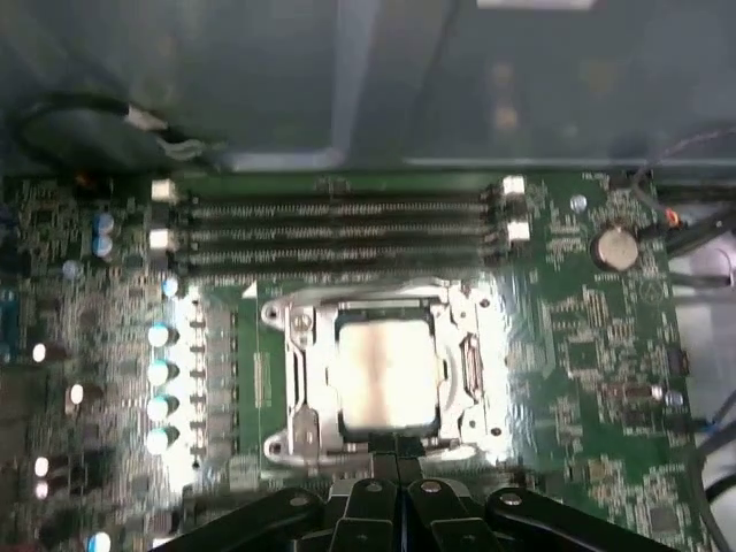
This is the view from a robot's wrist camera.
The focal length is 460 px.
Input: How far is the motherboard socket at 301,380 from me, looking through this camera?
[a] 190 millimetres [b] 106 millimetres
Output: a
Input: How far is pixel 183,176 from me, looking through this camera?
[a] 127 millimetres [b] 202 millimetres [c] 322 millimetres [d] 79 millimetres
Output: b
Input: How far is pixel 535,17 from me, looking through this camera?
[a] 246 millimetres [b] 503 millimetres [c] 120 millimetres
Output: c
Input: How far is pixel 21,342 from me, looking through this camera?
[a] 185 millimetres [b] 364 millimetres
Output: a
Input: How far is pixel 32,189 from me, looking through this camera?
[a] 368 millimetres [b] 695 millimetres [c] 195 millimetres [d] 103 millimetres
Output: c
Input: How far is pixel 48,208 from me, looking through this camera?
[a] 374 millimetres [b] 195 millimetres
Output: b
